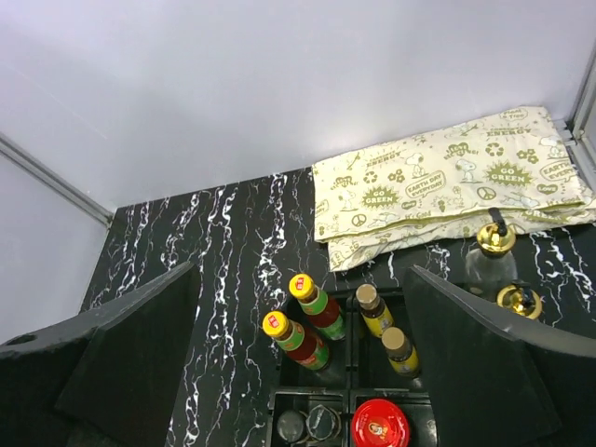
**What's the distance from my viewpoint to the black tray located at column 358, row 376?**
51.9 centimeters

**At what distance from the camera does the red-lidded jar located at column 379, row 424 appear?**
41.9 centimeters

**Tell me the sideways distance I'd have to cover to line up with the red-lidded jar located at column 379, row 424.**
Right: 9.2 centimeters

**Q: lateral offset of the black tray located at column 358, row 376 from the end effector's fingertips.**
Right: 8.4 centimeters

